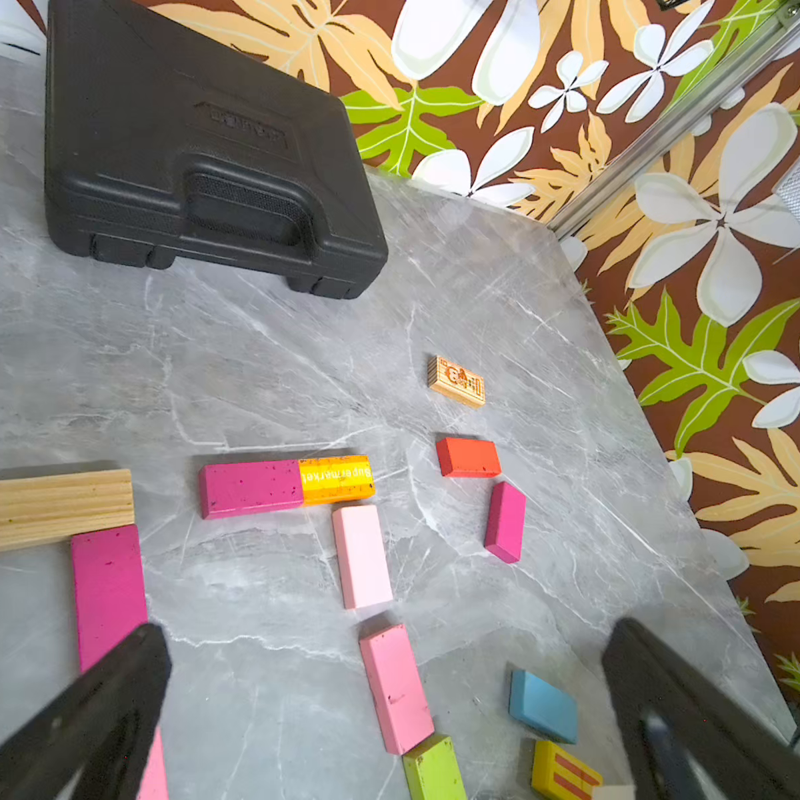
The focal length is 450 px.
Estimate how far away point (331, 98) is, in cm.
42.0
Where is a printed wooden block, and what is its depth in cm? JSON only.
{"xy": [455, 379], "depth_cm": 42.9}
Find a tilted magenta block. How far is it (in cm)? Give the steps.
Pixel: (505, 521)
Opposite edges: (501, 560), (510, 485)
Size in pixels = sqrt((510 - 501)^2 + (560 - 485)^2) = 76 px
Physical size ≈ 6.2 cm
Depth = focal length * physical size / size in pixels = 450 * 6.2 / 76 = 36.7 cm
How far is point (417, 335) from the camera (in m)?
0.450
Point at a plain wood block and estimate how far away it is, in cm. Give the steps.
Pixel: (59, 508)
Opposite edges: (54, 475), (61, 540)
Size in pixels = sqrt((61 - 54)^2 + (540 - 475)^2) = 65 px
Physical size ≈ 3.0 cm
Depth = focal length * physical size / size in pixels = 450 * 3.0 / 65 = 20.8 cm
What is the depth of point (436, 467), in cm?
38.9
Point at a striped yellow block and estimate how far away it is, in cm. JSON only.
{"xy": [559, 767], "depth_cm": 31.5}
